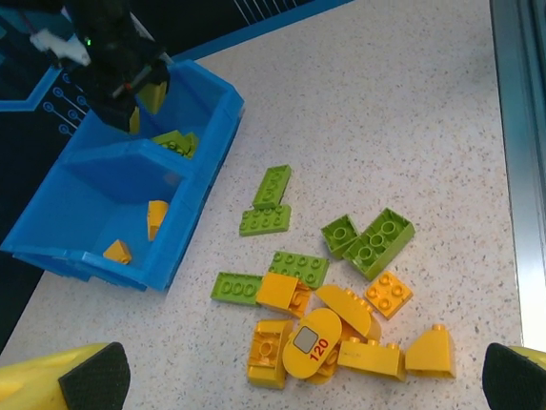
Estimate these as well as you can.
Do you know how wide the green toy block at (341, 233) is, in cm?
3.2 cm, roughly.

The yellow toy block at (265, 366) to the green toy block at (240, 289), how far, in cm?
9.8 cm or so.

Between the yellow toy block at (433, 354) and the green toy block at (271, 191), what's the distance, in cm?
About 26.1 cm, straight-line.

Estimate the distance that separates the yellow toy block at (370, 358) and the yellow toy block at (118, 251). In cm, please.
roughly 40.0 cm

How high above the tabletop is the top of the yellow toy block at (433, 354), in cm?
Its top is 3.3 cm up.

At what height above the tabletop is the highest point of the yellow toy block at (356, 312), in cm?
It reaches 3.3 cm.

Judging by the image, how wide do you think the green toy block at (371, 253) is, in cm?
3.6 cm or so.

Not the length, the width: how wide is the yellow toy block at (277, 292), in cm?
About 3.3 cm, judging by the image.

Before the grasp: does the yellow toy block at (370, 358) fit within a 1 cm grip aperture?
No

